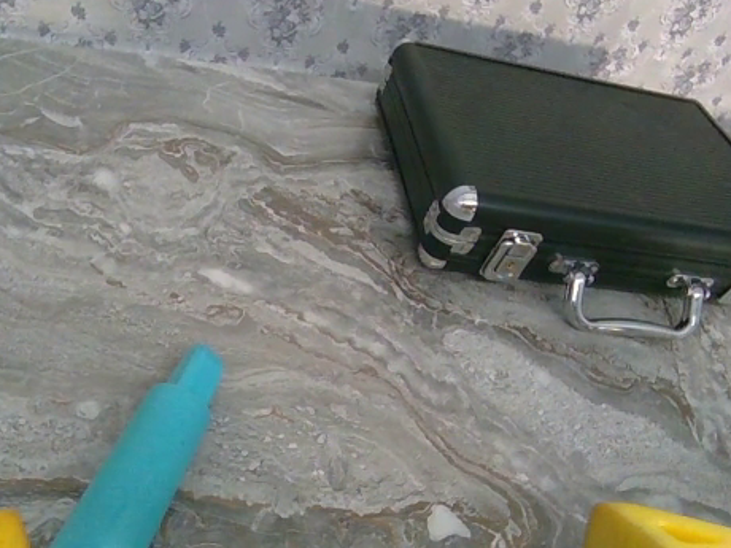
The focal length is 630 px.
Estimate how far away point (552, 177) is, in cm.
40.7
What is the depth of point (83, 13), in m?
0.507
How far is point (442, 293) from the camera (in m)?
0.406
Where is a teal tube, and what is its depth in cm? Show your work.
Position in the image: (119, 513)
Opposite edges: (79, 504), (152, 539)
Size in the image = √((152 − 79)² + (539 − 504)²) = 81 px
Real size ≈ 3.1 cm
Distance from the camera = focal length × real size ÷ size in the image = 630 × 3.1 ÷ 81 = 24.1 cm
